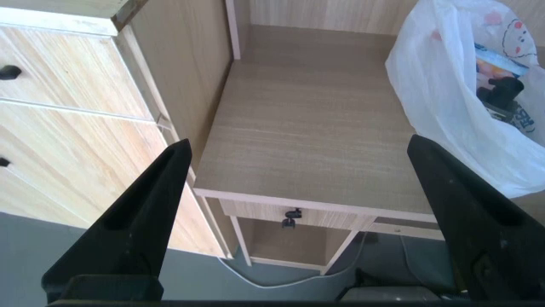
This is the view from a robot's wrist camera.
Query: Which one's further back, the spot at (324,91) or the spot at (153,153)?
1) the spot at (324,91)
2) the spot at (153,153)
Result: 1)
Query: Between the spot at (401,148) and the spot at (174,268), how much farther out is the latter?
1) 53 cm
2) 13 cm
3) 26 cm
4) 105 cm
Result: 1)
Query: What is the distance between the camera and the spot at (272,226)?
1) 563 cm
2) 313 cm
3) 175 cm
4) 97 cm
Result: 4)
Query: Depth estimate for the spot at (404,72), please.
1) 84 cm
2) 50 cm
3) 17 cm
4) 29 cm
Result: 2)
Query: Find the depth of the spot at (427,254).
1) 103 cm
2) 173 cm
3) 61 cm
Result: 1)
